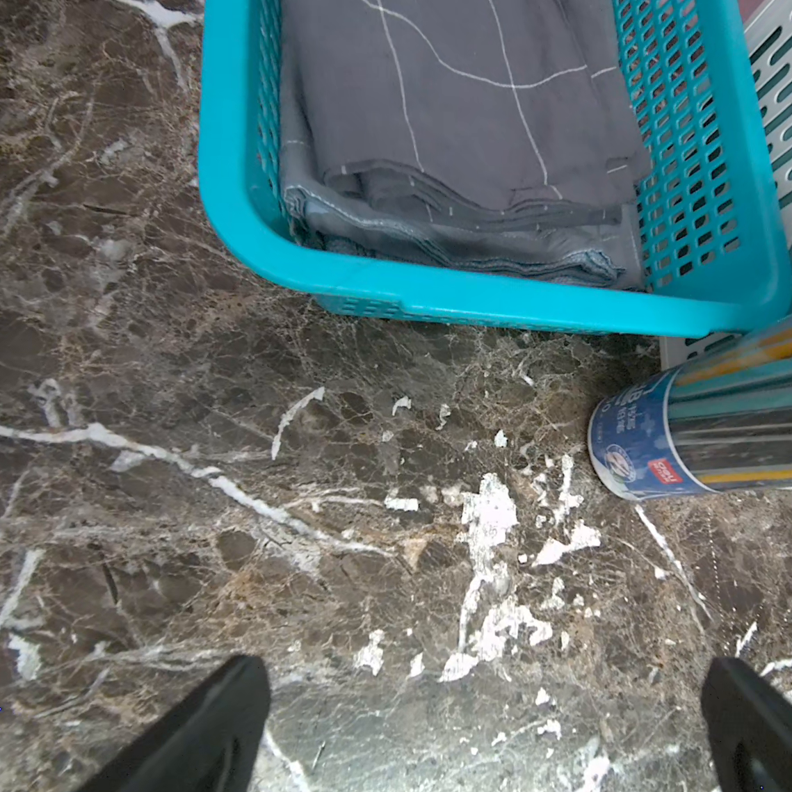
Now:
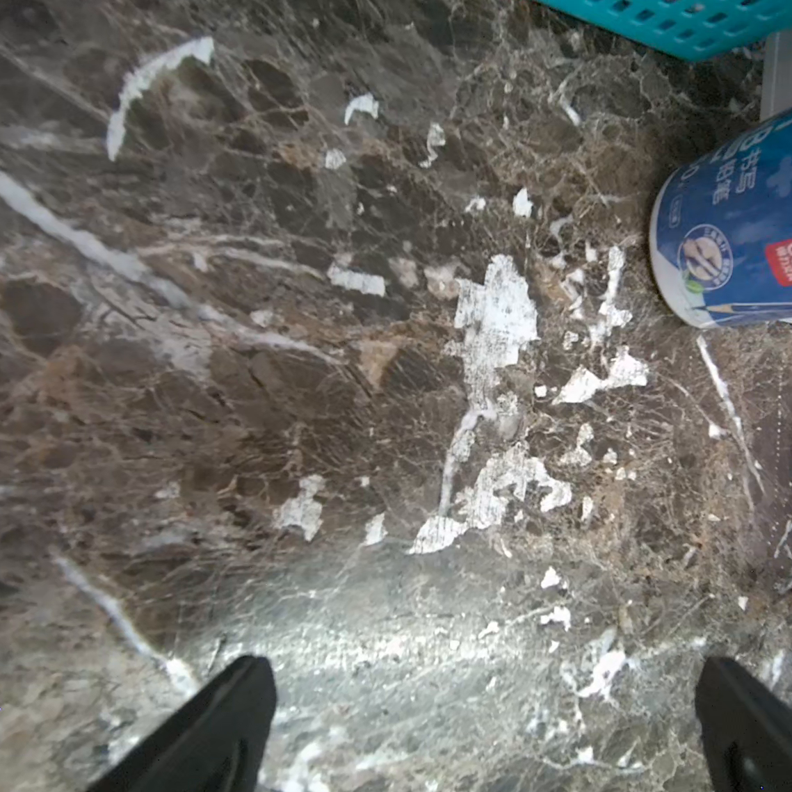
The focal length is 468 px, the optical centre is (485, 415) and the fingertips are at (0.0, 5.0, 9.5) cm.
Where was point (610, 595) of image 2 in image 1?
[590, 710]
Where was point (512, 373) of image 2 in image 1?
[502, 548]
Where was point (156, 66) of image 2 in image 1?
[296, 407]
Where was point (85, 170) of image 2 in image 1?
[260, 467]
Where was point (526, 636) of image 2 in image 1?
[527, 744]
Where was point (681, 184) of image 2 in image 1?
[601, 415]
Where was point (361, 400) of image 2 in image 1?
[405, 577]
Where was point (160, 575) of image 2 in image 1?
[288, 702]
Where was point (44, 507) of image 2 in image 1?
[229, 661]
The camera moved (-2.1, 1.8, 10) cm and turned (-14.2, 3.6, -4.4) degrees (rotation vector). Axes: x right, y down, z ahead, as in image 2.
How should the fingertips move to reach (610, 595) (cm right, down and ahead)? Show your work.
Same point in image 1: (590, 710)
Lens distortion: small
With the camera's turn undone = (590, 710) rotated by (14.2, -3.6, 4.4) degrees = (534, 570)
Parallax in x = 534 - 610 = -76 px
Pixels from centre = 534 - 485 = 49 px
Depth = (focal length * move right - pixels from centre * move ahead) / parallax = (468 * (-2.1) - 49 * 10) / (-76) = (-982.8 - 490) / (-76) = -1472.8 / (-76) = 19.4 cm
Right of the camera ~ 5.1 cm
Down from the camera ~ 7.0 cm
Offset = (right, down, depth) - fingertips = (5.1, 7.0, 19.4) - (0.0, 5.0, 9.5) = (5.1, 2.0, 9.9) cm
Would closing now pinch that exact spot? no
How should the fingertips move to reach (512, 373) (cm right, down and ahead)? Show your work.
Same point in image 1: (502, 548)
Lens distortion: small, but non-square pixels can throw off triangulation
Estimated depth ~ 17.5 cm
Right of the camera = (x - centre x) * depth / focal length = (512 - 485) * 17.5 / 468 = 1.0 cm
Down from the camera = (y - centre y) * depth / focal length = (373 - 415) * 17.5 / 468 = -1.6 cm
Offset = (right, down, depth) - fingertips = (1.0, -1.6, 17.5) - (0.0, 5.0, 9.5) = (1.0, -6.6, 8.0) cm
Would closing now pinch that exact spot? no
